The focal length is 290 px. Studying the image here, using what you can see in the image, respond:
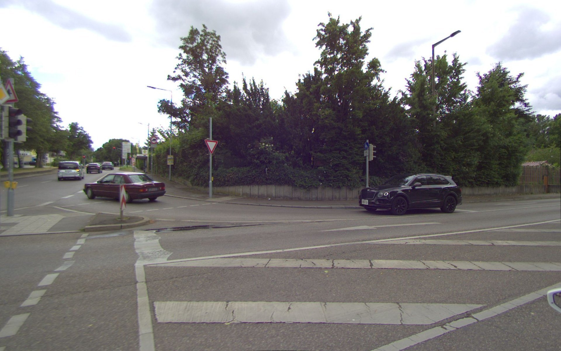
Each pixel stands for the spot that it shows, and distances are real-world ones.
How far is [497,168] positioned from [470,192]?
3957mm

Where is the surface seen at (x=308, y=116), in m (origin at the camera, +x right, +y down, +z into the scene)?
(1.75, -3.88, 19.05)

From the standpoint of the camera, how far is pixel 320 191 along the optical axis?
16.8 metres

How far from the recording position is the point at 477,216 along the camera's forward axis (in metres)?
10.9

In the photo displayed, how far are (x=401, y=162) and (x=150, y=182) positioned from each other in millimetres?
15240

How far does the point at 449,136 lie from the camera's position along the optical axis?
71.3ft

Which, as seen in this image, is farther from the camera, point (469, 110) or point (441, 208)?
point (469, 110)

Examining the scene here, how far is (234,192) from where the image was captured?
16960 mm

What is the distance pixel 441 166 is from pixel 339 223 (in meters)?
16.7

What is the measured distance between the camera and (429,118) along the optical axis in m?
20.0

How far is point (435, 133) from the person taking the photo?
19990mm

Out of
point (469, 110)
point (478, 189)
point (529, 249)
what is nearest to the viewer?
point (529, 249)

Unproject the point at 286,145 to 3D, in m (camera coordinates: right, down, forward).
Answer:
(0.23, -1.99, 18.56)

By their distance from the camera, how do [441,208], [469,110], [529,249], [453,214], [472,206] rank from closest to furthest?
[529,249], [453,214], [441,208], [472,206], [469,110]

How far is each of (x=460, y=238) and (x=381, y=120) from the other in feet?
43.4

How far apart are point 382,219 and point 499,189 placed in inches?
958

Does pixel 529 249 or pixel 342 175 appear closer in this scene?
pixel 529 249

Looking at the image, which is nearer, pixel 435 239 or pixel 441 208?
pixel 435 239

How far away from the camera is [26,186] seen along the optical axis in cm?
1757

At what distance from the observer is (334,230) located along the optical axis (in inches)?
304

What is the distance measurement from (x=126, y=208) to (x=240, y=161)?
9881 mm

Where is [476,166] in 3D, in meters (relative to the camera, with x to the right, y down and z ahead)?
(17.36, -0.97, 25.79)

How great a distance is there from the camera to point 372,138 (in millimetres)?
17639
